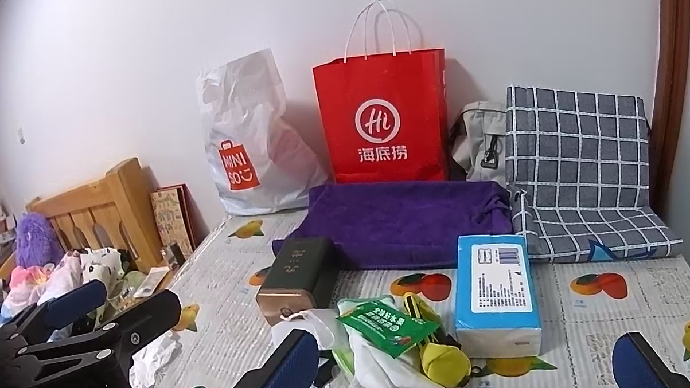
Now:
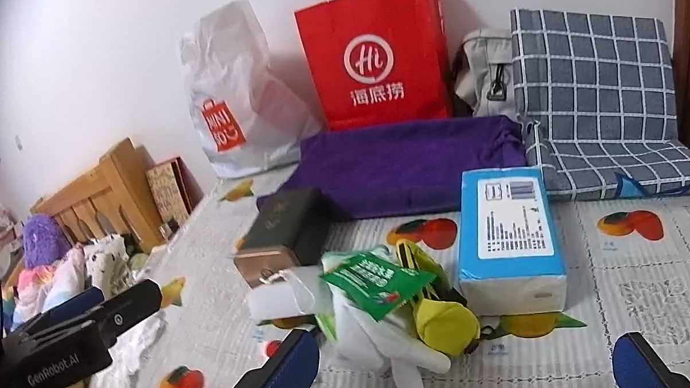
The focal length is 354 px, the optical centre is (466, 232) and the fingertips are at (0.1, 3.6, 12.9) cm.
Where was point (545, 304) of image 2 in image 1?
[523, 350]
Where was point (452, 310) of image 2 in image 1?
[450, 352]
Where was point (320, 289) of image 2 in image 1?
[337, 329]
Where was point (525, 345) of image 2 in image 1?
[506, 382]
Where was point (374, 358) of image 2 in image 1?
out of view
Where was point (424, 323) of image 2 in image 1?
[429, 362]
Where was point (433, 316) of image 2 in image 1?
[436, 357]
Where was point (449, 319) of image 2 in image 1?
[448, 359]
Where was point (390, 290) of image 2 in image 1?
[403, 334]
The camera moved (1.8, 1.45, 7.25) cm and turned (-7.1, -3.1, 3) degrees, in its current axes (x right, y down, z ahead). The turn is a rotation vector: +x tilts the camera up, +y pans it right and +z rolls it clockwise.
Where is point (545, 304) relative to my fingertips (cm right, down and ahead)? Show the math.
Match in image 1: (523, 350)
Lens distortion: small
Corrected for the turn = (523, 350) rotated by (7.1, 3.1, -3) degrees = (546, 300)
Parallax in y = 300 - 304 = -4 px, too small to triangulate
Depth ~ 30.0 cm
Right of the camera ~ 6.9 cm
Down from the camera ~ 6.2 cm
Offset = (right, down, depth) - fingertips = (6.9, 6.2, 30.0) - (0.1, 3.6, 12.9) = (6.8, 2.6, 17.1) cm
Between the fingers? no
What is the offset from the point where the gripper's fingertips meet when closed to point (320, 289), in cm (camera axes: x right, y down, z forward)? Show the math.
Match in image 1: (337, 329)
Lens distortion: small
Corrected for the turn = (337, 329) rotated by (7.1, 3.1, -3) degrees = (365, 288)
Parallax in x = 365 - 320 = 45 px
Pixels from centre = 365 - 466 = -101 px
Depth = (focal length * move right - pixels from centre * move ahead) / parallax = (354 * 1.8 - (-101) * 7.25) / 45 = (637.2 - (-732.25)) / 45 = 1369.45 / 45 = 30.4 cm
Right of the camera ~ -13.5 cm
Down from the camera ~ 5.2 cm
Offset = (right, down, depth) - fingertips = (-13.5, 5.2, 30.4) - (0.1, 3.6, 12.9) = (-13.6, 1.6, 17.5) cm
Between the fingers? no
